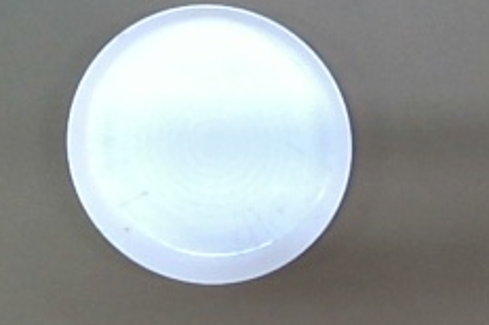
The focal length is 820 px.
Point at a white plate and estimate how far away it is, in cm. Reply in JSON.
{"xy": [207, 119], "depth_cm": 53.8}
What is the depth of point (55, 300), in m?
0.565
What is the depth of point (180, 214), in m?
0.550
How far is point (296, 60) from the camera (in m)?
0.526
